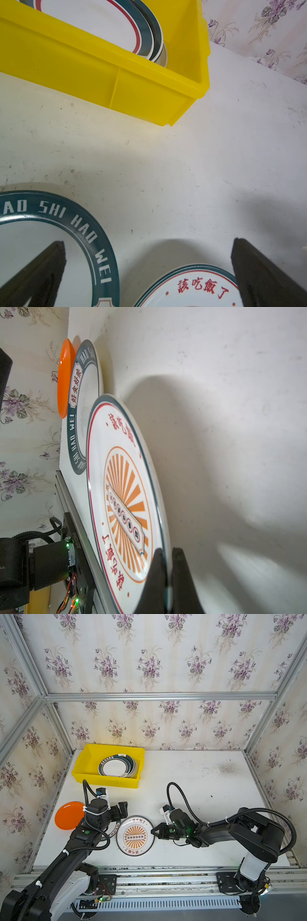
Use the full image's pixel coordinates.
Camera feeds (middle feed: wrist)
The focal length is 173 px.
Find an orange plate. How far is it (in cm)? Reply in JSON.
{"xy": [64, 379], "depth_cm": 39.3}
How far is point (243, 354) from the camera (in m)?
0.080
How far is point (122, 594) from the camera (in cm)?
15.5
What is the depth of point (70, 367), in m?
0.315
